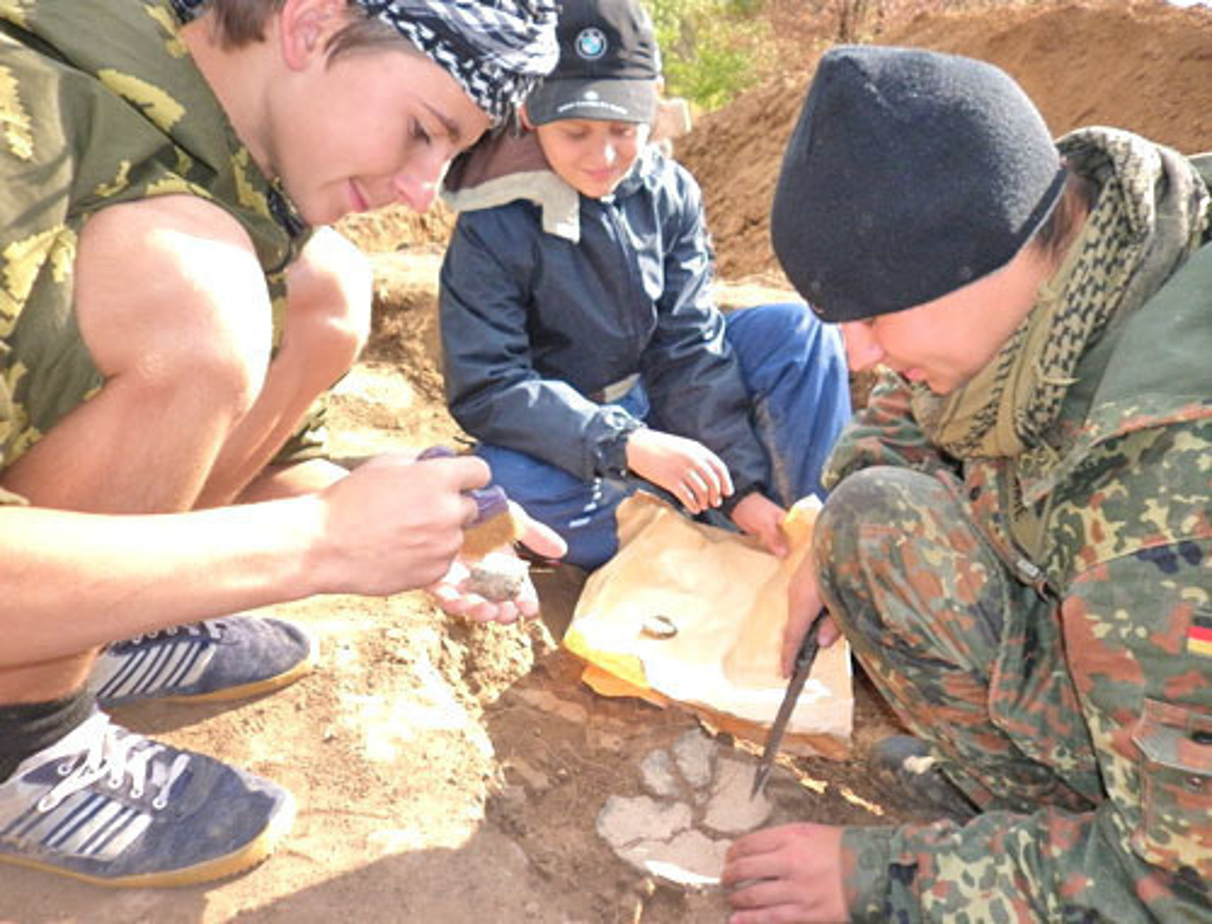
Operator: At what distance from the camera does the blue sneaker seen at (204, 663) appear?
Robot: 1.67 m.
Operator: The spot at (582, 112) or the black fleece hat seen at (907, 180), which one's closer?
Robot: The black fleece hat seen at (907, 180).
Operator: I want the one farther from the camera, the crumpled paper seen at (706, 626) or the spot at (1108, 226).
Robot: The crumpled paper seen at (706, 626).
Operator: Checking: how far is the spot at (1147, 733) from my camera right now?
Robot: 1.28 m.
Operator: dist the crumpled paper seen at (706, 626) to the black fleece hat seen at (907, 180)?
Robot: 0.75 m.
Operator: How far is the spot at (582, 112) away from the blue sneaker seen at (204, 663)?
Robot: 0.73 m.
